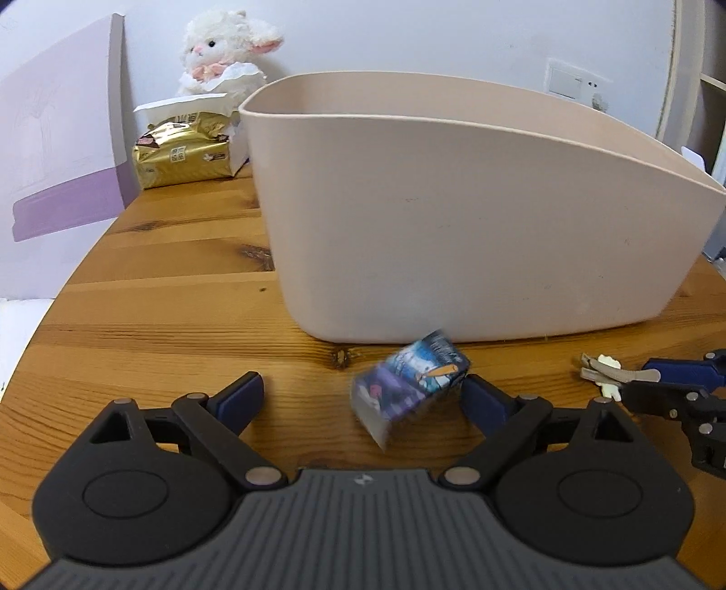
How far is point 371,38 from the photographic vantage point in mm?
447

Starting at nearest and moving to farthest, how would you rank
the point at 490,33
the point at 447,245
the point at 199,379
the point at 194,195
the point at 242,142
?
the point at 447,245 → the point at 199,379 → the point at 194,195 → the point at 242,142 → the point at 490,33

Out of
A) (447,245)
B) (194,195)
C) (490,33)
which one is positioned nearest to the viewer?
(447,245)

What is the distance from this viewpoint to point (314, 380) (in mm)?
166

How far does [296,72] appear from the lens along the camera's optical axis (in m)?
0.48

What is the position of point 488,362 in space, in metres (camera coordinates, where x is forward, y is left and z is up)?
(0.172, -0.066, -0.036)

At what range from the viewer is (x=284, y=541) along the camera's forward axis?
42mm

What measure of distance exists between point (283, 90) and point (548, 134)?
248 mm

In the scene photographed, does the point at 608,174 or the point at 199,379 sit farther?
the point at 199,379

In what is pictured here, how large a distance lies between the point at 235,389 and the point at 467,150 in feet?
0.38

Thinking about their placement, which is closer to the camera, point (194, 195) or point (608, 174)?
point (608, 174)

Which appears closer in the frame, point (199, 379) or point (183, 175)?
point (199, 379)

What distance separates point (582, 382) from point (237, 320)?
0.21 m

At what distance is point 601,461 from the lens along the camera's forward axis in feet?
0.18

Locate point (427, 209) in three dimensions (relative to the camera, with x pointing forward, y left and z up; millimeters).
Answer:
(110, -21, 29)

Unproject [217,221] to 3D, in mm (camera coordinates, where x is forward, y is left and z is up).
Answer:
(284, 134, 68)

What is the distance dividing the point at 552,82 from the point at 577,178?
0.63 m

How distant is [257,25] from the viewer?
0.36 metres

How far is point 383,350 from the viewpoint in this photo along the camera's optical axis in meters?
0.18

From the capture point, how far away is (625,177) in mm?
95

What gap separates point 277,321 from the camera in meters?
0.20

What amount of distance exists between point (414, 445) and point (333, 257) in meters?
0.09

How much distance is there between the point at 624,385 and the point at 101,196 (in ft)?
2.36
